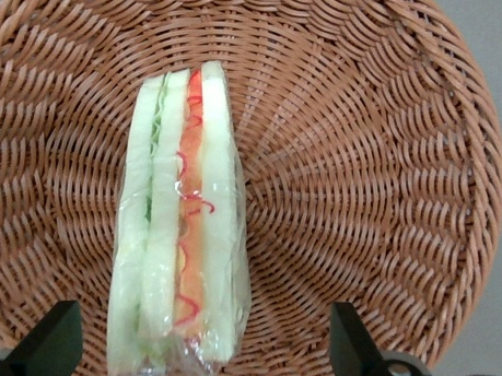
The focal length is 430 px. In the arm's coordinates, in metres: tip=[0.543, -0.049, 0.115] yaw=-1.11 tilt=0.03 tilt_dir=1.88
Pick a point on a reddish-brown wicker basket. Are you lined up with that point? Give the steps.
Reddish-brown wicker basket: at (369, 122)
Spot straight below the gripper: (208, 308)
Offset right in the image ≈ 0.087 m
Offset up in the image ≈ 0.066 m
Image right, in the arm's axes = (cos(yaw), sin(yaw)) = (cos(-1.11), sin(-1.11)) = (0.445, -0.896)
Image up, in the arm's axes = (-sin(yaw), cos(yaw)) = (0.896, 0.445)
Move = offset right × image right + offset up × image up = 0.087 × (0.445, -0.896) + 0.066 × (0.896, 0.445) = (0.098, -0.049) m
New position = tip + move = (0.543, -0.049) + (0.098, -0.049) = (0.641, -0.098) m
Length of the move = √(0.098² + (-0.049)²) = 0.110 m
Lined up (within 0.02 m)? 0.110 ≥ 0.02, so no
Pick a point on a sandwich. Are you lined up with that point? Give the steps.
Sandwich: at (181, 233)
Spot straight below the gripper: (208, 308)
Offset right in the image ≈ -0.012 m
Offset up in the image ≈ 0.026 m
Image right, in the arm's axes = (cos(yaw), sin(yaw)) = (cos(-1.11), sin(-1.11)) = (0.445, -0.896)
Image up, in the arm's axes = (-sin(yaw), cos(yaw)) = (0.896, 0.445)
Move = offset right × image right + offset up × image up = -0.012 × (0.445, -0.896) + 0.026 × (0.896, 0.445) = (0.018, 0.022) m
New position = tip + move = (0.543, -0.049) + (0.018, 0.022) = (0.561, -0.027) m
Length of the move = √(0.018² + 0.022²) = 0.028 m
Lined up (within 0.02 m)? 0.028 ≥ 0.02, so no
